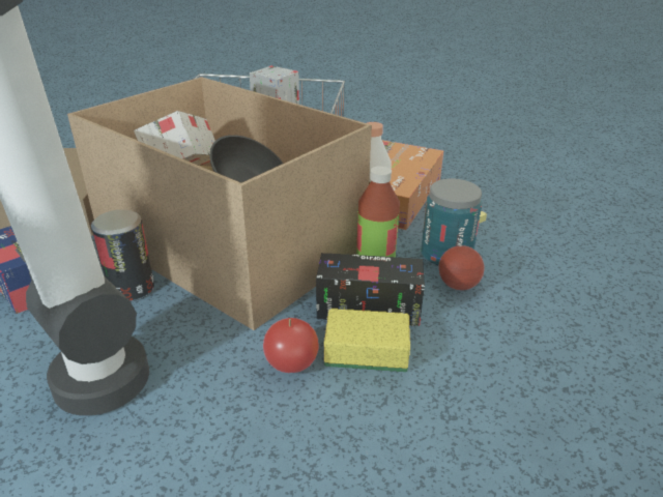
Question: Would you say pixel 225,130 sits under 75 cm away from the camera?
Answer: nope

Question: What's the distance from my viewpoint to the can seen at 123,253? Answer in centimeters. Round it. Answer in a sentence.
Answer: By my estimate, the can seen at 123,253 is 77 cm from the camera.

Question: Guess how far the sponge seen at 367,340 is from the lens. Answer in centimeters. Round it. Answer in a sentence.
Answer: Seen from the camera, the sponge seen at 367,340 lies at a depth of 69 cm.

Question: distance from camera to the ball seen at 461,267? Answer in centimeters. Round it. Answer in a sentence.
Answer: Relative to the camera, the ball seen at 461,267 sits at a depth of 81 cm.

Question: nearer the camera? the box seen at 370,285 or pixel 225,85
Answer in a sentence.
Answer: Between the box seen at 370,285 and pixel 225,85, the lens is nearest to the box seen at 370,285.

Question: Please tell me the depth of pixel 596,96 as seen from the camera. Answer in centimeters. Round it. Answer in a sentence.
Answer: Looking through the camera, pixel 596,96 is about 165 cm away.

